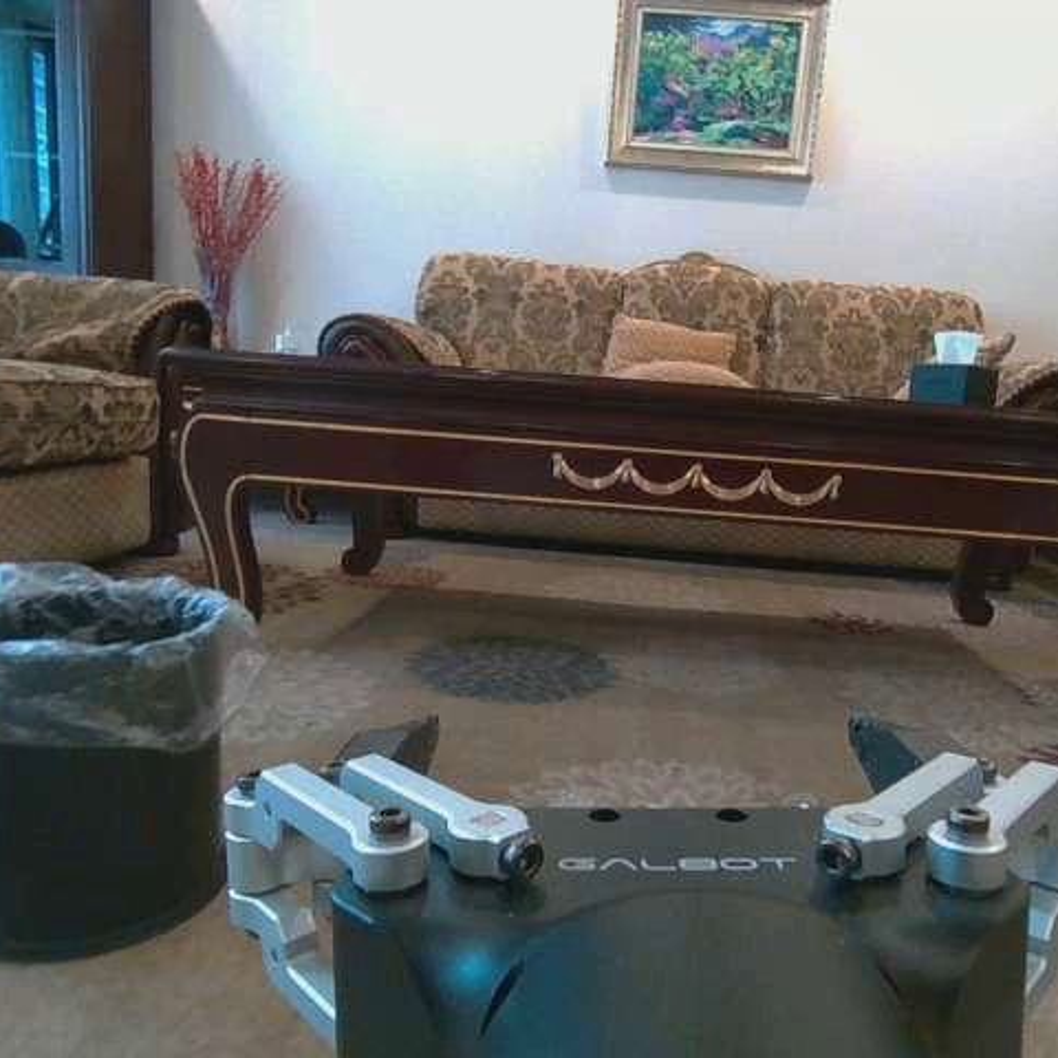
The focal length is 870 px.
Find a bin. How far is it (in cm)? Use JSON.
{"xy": [82, 688], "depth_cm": 67.5}
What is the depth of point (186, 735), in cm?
74.4
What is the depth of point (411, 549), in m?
2.511
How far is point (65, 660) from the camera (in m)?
0.666
